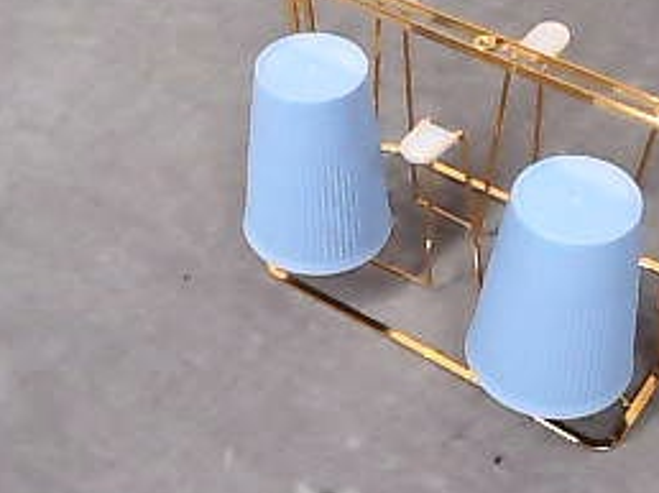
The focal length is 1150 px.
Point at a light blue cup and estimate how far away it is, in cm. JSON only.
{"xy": [318, 195], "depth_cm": 54.9}
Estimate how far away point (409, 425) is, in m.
0.595
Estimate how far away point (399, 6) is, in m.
0.535
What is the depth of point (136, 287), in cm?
66.5
